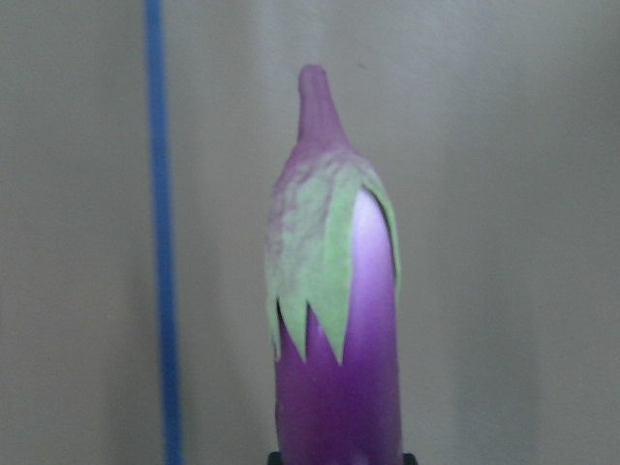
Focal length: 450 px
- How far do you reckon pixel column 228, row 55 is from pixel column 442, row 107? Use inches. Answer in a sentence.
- They're about 5.2 in apart.
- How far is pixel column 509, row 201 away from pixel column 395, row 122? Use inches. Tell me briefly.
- Close to 3.4 in.
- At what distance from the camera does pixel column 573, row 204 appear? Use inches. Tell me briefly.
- 11.4 in, roughly.
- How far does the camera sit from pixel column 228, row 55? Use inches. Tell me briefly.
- Approximately 10.2 in.
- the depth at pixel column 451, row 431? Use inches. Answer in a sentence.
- The depth is 10.8 in.
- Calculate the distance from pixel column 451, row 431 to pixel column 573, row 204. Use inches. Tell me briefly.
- approx 6.4 in
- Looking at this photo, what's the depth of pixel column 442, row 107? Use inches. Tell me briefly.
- Estimated at 10.9 in.
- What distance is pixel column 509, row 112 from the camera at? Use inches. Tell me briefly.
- Somewhere near 11.2 in.
